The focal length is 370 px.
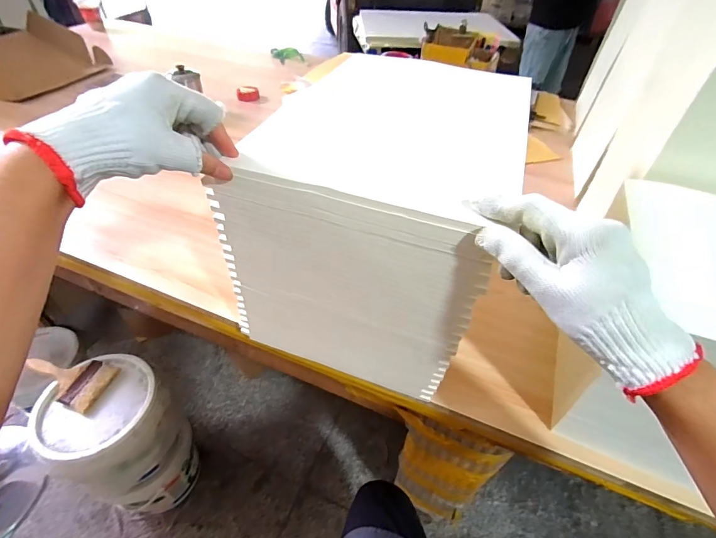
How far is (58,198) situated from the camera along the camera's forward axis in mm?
241

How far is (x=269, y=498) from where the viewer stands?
1.110m

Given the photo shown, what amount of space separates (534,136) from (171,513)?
1459mm

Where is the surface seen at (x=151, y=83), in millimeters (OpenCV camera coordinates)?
(-153, -136, 276)

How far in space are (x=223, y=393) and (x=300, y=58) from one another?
1.255 metres

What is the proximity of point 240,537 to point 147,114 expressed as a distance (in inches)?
45.99

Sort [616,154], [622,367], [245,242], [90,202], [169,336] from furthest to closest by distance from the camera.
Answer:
[169,336] → [90,202] → [616,154] → [245,242] → [622,367]

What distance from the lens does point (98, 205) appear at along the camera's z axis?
74.2 centimetres

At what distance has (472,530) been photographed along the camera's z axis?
1077 mm

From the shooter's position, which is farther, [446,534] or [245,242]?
[446,534]

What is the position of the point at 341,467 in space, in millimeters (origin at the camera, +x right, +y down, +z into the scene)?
(-52, 623, 1172)

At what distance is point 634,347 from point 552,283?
5.7 cm

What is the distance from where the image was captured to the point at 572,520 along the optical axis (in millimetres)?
1109

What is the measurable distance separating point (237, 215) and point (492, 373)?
1.255 feet

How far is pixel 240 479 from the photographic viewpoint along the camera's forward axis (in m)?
1.139

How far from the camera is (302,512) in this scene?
1.089m

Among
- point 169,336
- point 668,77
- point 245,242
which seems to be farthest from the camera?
point 169,336

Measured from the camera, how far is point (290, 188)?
12.73 inches

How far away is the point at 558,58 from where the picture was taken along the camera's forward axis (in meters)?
2.134

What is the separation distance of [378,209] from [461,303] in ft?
0.379

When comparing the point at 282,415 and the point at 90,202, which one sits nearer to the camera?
the point at 90,202

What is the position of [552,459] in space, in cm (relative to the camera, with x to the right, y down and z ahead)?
(23.6, 23.1, 45.5)

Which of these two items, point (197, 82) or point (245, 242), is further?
point (197, 82)
